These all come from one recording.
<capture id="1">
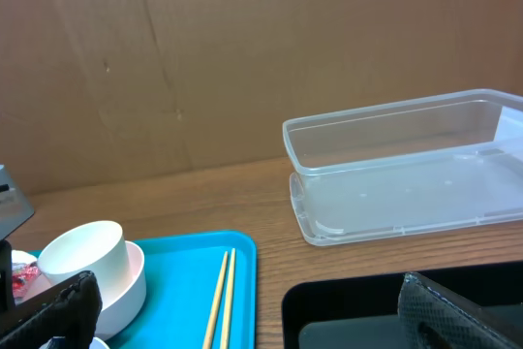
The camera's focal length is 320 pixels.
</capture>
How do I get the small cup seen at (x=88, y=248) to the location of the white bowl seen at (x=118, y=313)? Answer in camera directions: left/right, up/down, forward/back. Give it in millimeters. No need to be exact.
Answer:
31 millimeters to the right / 60 millimeters down / 6 millimeters back.
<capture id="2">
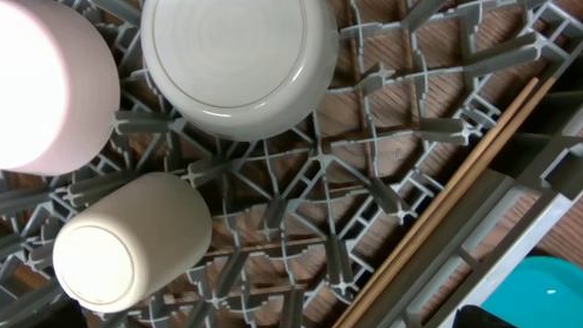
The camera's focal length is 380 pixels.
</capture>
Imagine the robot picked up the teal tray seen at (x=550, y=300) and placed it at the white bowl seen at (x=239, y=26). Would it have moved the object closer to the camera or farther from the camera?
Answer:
Closer.
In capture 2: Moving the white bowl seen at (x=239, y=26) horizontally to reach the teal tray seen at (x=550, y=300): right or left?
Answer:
Right.
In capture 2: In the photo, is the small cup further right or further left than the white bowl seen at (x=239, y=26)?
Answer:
Left.
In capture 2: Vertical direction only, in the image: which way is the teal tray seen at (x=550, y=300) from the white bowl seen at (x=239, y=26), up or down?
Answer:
Down.
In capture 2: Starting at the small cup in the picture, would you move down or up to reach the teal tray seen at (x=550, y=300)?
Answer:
Down.
